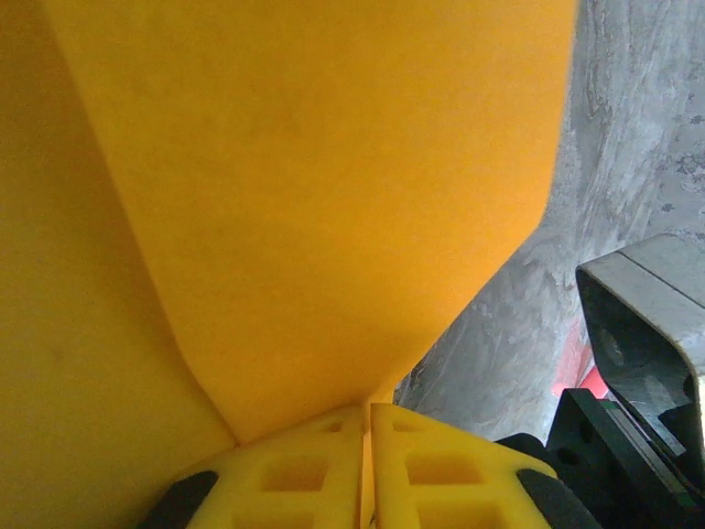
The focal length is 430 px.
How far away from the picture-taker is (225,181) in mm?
57

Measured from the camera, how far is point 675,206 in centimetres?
57.7

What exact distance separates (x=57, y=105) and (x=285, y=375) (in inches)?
2.13

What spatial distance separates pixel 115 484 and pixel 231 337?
0.079ft

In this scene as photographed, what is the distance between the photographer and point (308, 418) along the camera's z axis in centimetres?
8.2

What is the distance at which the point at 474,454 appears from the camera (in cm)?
6.7

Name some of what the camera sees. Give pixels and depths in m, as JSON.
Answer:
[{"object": "paper", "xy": [275, 198], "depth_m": 0.064}]

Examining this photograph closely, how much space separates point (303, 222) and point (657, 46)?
0.299m

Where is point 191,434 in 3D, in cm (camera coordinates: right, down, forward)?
(-2.5, 2.5, 6.4)

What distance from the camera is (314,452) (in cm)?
6.9

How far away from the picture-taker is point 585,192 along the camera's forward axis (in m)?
0.220

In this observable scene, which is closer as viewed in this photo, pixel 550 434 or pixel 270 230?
pixel 270 230

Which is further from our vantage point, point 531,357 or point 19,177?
point 531,357

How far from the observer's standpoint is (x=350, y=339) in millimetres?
88

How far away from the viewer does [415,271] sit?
3.86 inches

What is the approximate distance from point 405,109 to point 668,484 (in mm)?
117

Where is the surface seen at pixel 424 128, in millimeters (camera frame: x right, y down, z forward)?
(13, -26, 83)

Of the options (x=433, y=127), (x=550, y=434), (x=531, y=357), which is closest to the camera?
(x=433, y=127)
